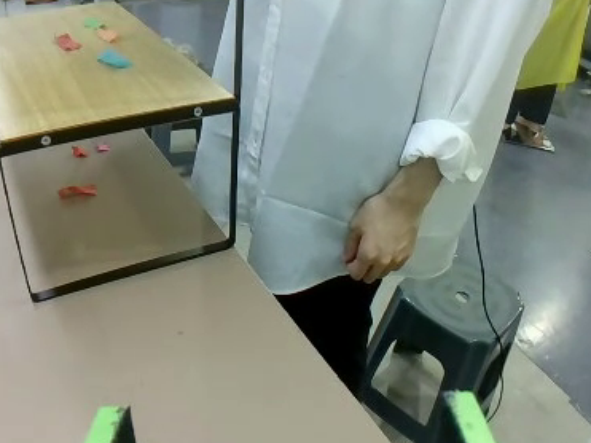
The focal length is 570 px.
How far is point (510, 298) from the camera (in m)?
1.30
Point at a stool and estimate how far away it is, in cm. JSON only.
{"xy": [434, 314], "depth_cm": 123.1}
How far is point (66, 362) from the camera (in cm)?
44.9
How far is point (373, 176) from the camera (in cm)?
69.8
